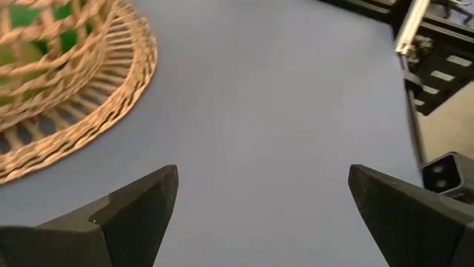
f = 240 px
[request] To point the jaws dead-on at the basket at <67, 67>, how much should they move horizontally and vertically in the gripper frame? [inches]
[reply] It's 6.1 in left and 1.6 in up.
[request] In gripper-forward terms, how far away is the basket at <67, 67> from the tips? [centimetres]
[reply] About 10.9 cm along the axis.
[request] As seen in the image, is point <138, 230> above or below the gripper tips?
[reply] In the image, point <138, 230> is below the gripper tips.
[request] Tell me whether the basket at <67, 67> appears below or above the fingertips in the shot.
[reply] The basket at <67, 67> appears above the fingertips in the shot.
